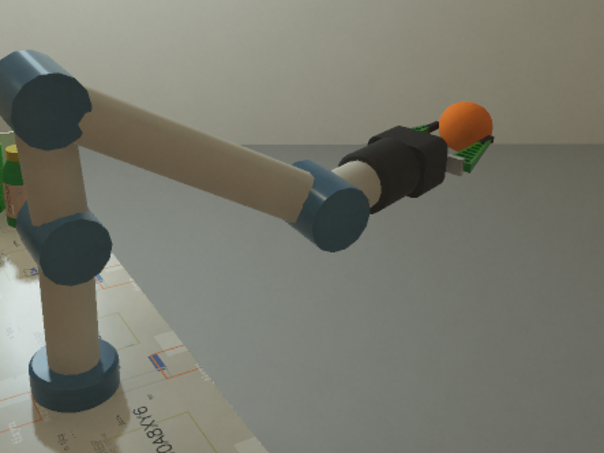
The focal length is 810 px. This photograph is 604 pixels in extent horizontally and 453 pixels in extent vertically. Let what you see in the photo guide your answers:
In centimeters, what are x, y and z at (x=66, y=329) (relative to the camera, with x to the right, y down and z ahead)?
(-22.6, 9.8, 78.6)

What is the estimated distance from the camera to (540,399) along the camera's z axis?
2289mm

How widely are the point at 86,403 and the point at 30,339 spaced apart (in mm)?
148

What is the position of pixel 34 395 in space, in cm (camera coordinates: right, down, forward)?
(-26.6, 16.7, 81.7)

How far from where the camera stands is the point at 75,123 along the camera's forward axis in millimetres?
686

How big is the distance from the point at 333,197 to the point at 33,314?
1.379 ft

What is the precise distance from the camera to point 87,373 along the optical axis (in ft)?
2.674

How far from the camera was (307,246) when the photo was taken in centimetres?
298.7

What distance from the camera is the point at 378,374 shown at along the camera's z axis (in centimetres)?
234.8

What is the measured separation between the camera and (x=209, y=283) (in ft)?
8.959

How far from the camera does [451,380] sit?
2.344m

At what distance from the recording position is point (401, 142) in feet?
2.869

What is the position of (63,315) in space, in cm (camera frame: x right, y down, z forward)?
(-22.7, 8.5, 77.9)

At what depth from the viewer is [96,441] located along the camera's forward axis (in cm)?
78.2
